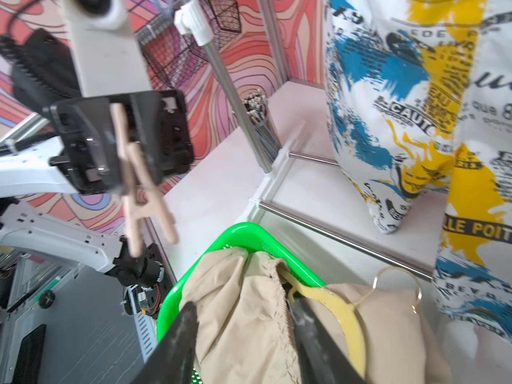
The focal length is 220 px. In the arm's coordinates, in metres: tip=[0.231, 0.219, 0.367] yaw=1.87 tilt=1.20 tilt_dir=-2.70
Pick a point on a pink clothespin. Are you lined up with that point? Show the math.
Pink clothespin: pixel (137, 183)
Where the gripper would land, going straight down: (323, 368)
Gap right in the image: about -0.052 m
Gap up in the image: about 0.058 m
Image right, in the arm's axes = (cos(yaw), sin(yaw)) = (cos(1.87), sin(1.87)) = (-0.295, 0.956)
Image up, in the arm's axes = (-sin(yaw), cos(yaw)) = (-0.956, -0.295)
Move = gap right * image right + gap up * image up = -0.052 * (-0.295, 0.956) + 0.058 * (-0.956, -0.295) = (-0.040, -0.067) m
Target = tip + move = (0.231, 0.219) + (-0.040, -0.067) = (0.191, 0.152) m
Length of the move = sqrt((-0.040)^2 + (-0.067)^2) = 0.078 m
Lined up (within 0.02 m)? 0.078 >= 0.02, so no
